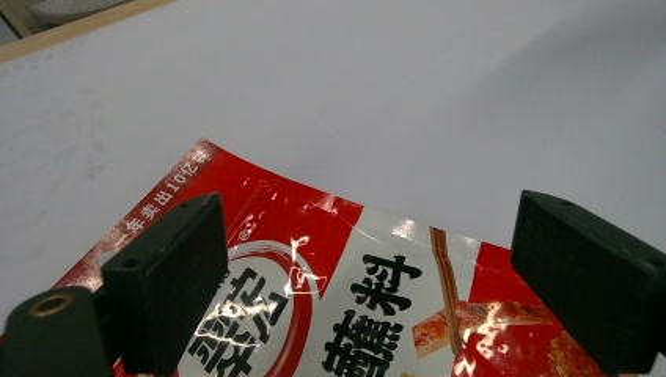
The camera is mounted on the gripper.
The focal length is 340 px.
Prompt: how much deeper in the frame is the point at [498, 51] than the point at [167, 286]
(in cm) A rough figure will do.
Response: 19

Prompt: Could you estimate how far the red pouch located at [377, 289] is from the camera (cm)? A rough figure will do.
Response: 15

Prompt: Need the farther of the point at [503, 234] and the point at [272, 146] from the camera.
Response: point at [272, 146]

